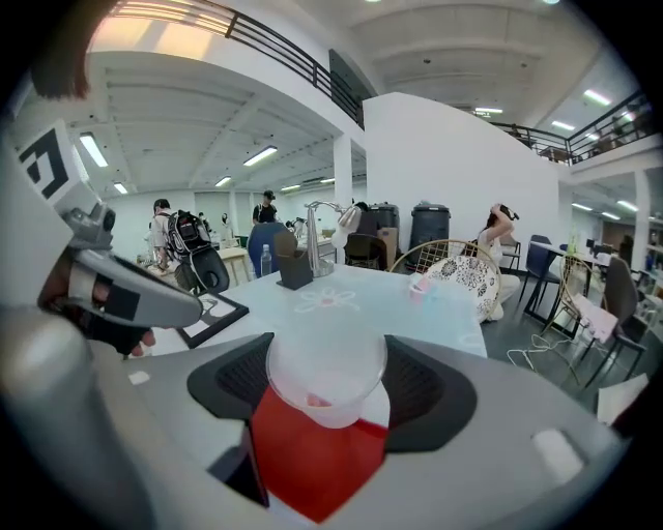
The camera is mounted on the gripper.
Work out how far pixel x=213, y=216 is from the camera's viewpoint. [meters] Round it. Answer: About 4.89 meters from the camera.
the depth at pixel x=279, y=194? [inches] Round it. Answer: The depth is 212 inches.
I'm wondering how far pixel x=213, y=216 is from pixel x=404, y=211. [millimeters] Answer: approx 6099 millimeters
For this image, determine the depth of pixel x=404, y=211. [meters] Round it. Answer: 2.63 meters from the camera.
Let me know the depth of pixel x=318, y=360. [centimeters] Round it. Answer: Looks like 20 centimeters.
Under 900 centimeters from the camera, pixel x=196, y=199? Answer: yep
